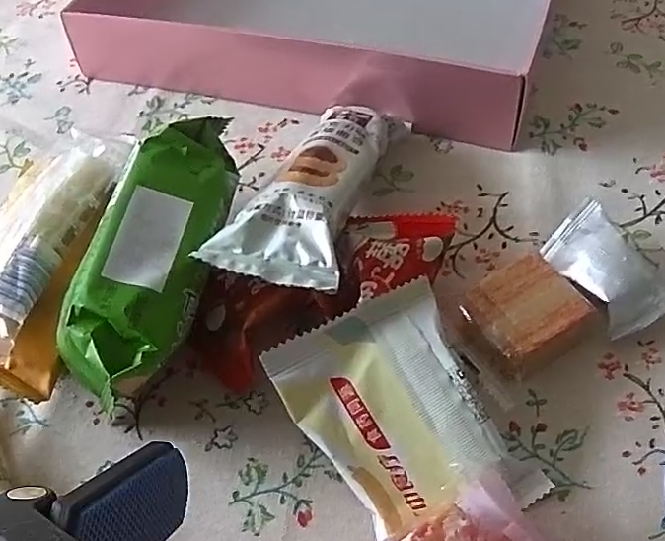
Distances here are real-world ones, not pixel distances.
Operator: Distance of pixel (342,222) relative to pixel (64,290)? No need to be exact.
Robot: 11 centimeters
Operator: Which of pixel (635,500) or pixel (64,290) is the shorter distance from the camera?
Robot: pixel (635,500)
Operator: How far away from the viewer does pixel (35,519) sit? No need to be exact.
Robot: 9 centimeters
Operator: Tell me how far into the scene pixel (154,172) sits, measured from the camera. No need to be exact.
Robot: 26 centimeters
Operator: depth of pixel (38,222)
No need to be exact.
Robot: 27 centimeters
Operator: the depth at pixel (342,222)? No need to be exact.
Robot: 26 centimeters
Operator: What's the depth to pixel (544,326)? No need to be exact.
Robot: 25 centimeters
